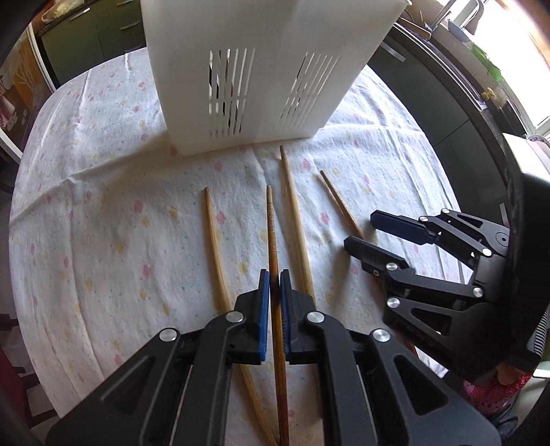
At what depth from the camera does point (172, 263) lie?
0.133 m

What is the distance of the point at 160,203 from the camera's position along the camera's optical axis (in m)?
0.142

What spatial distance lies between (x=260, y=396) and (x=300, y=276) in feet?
0.322

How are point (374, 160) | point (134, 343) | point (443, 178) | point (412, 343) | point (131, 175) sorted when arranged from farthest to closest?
1. point (443, 178)
2. point (374, 160)
3. point (131, 175)
4. point (134, 343)
5. point (412, 343)

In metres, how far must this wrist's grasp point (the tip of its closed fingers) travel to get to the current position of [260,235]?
0.036

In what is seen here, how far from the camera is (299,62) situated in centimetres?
9.5

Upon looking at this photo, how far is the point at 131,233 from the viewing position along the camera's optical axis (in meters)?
0.131

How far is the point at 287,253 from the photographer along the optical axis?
0.153 m

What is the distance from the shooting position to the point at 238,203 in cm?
15.5

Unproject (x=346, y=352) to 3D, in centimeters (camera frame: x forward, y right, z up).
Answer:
(5.9, 2.5, -4.3)

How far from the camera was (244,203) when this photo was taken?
0.512 feet

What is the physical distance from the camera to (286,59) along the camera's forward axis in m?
0.091

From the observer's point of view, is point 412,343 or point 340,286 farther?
point 340,286

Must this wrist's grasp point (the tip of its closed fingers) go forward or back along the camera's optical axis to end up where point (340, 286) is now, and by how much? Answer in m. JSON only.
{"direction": "forward", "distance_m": 0.024}

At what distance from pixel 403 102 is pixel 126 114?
0.657 m

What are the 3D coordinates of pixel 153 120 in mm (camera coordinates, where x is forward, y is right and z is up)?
(159, -113, 99)

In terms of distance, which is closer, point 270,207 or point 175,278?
point 175,278

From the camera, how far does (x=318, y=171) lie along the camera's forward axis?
0.589ft

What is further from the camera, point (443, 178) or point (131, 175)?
point (443, 178)

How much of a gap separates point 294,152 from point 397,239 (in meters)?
0.129

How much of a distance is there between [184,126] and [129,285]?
0.385 feet

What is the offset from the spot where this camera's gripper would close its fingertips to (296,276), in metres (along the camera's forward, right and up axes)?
(0.019, 0.017, -0.002)

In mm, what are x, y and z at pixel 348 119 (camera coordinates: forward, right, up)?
(211, 86, 120)

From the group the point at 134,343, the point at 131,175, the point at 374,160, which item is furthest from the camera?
the point at 374,160

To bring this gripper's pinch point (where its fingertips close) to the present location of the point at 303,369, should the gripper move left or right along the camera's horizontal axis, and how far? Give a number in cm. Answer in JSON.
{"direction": "right", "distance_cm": 2.3}

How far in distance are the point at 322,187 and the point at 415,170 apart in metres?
0.147

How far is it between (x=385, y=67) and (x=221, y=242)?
66.8cm
